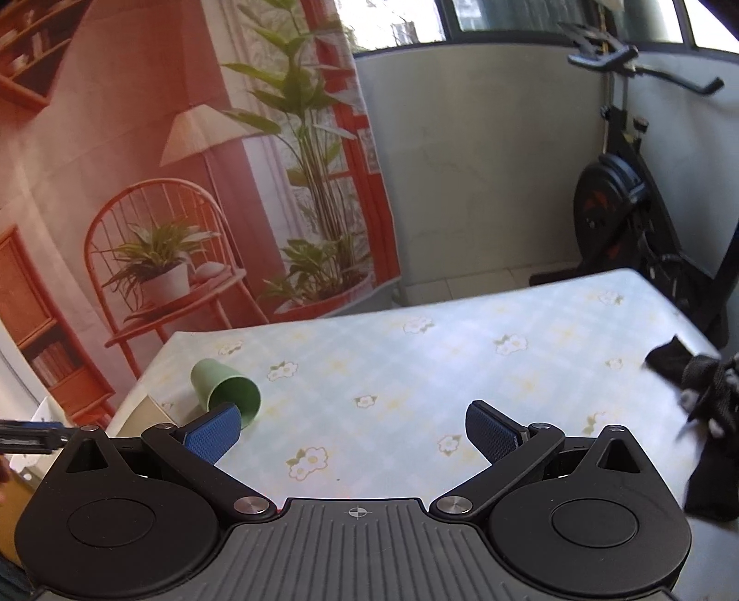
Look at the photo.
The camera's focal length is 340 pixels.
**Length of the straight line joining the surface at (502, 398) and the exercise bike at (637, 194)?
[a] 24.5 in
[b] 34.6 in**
b

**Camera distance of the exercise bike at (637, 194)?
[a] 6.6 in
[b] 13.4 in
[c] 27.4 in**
c

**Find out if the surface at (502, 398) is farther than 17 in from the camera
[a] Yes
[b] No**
b

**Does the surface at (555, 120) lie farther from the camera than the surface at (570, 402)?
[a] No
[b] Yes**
b

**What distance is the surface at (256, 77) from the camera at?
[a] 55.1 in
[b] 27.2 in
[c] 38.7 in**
b

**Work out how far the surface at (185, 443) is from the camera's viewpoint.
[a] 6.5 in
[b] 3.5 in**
b

